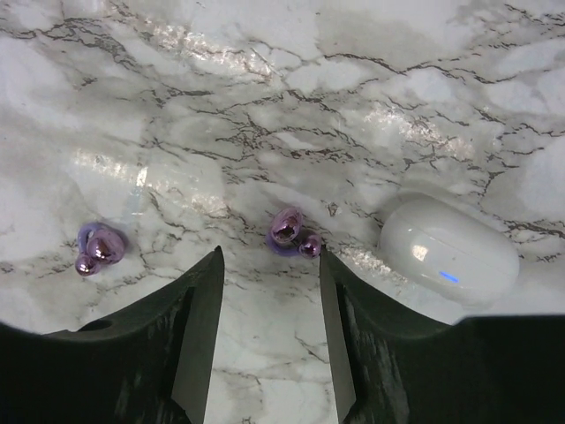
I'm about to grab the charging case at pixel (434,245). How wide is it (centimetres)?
3.8
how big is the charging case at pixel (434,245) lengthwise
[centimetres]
6.4
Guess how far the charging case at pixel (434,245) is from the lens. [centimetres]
15.4
